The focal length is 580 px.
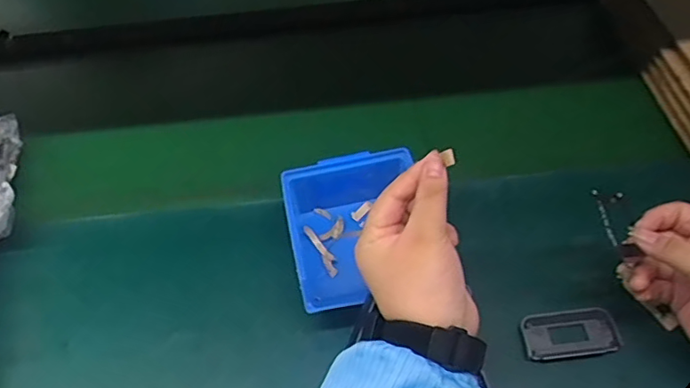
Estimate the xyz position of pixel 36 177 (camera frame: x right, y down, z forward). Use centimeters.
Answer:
(-35.1, -1.9, 65.7)

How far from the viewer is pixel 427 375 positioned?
1.136 feet

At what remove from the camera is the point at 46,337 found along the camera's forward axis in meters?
0.53

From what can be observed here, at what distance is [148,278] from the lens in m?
0.55

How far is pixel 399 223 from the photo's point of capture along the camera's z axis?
42.0cm

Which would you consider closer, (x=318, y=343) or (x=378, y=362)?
(x=378, y=362)

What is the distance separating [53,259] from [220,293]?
6.99 inches

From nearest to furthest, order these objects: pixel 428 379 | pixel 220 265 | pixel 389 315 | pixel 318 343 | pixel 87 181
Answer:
1. pixel 428 379
2. pixel 389 315
3. pixel 318 343
4. pixel 220 265
5. pixel 87 181

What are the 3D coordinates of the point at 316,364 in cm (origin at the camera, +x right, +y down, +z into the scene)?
(-2.5, 14.5, 49.2)

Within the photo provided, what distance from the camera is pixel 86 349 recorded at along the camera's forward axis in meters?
0.52

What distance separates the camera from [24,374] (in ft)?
1.67

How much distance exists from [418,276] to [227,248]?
0.799 feet

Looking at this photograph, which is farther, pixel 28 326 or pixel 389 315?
pixel 28 326

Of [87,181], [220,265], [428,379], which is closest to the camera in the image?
[428,379]

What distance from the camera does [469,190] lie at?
0.57 meters

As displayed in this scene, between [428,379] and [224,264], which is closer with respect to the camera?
[428,379]

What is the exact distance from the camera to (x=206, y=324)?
20.57 inches

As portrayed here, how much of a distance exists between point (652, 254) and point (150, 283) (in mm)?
431

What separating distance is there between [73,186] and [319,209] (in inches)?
11.60

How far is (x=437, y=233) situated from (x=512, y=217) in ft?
0.65

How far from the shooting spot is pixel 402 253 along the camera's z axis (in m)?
0.38

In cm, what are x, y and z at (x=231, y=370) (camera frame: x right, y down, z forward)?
(-9.8, 15.2, 49.6)

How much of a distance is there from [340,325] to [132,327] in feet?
0.63
